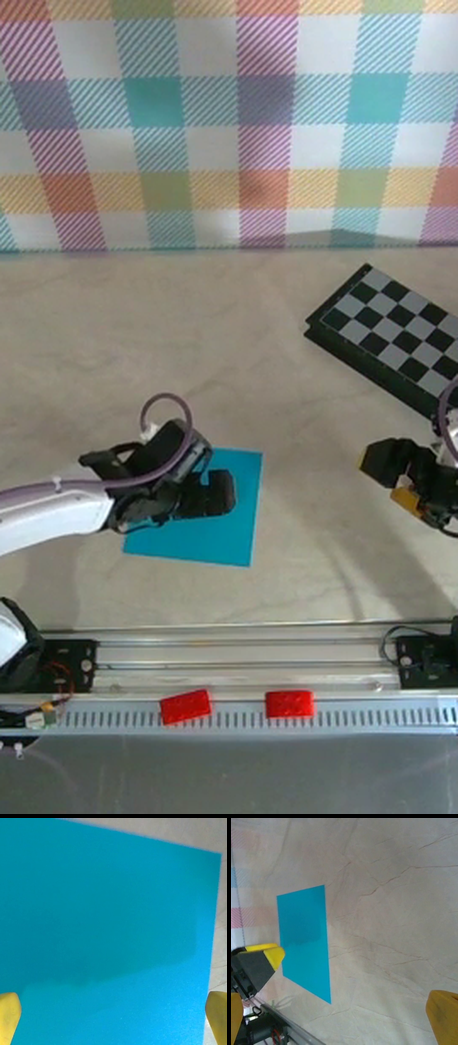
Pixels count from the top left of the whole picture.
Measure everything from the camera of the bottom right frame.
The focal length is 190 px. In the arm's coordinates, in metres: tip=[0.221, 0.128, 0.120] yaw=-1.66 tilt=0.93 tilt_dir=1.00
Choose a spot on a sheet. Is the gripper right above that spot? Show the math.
Sheet: at (306, 936)
Where the gripper would land: (431, 964)
Gap right in the image ≈ -0.221 m
Gap up in the image ≈ 0.008 m
Image right, in the arm's axes = (cos(yaw), sin(yaw)) = (cos(-1.66), sin(-1.66)) = (-0.089, -0.996)
Image up, in the arm's axes = (-sin(yaw), cos(yaw)) = (0.996, -0.089)
Move = gap right × image right + gap up × image up = -0.221 × (-0.089, -0.996) + 0.008 × (0.996, -0.089) = (0.028, 0.219) m
Target = tip + move = (0.221, 0.128) + (0.028, 0.219) = (0.249, 0.347) m
Distance to move = √(0.028² + 0.219²) = 0.221 m
Lined up (within 0.02 m)? 0.221 ≥ 0.02, so no
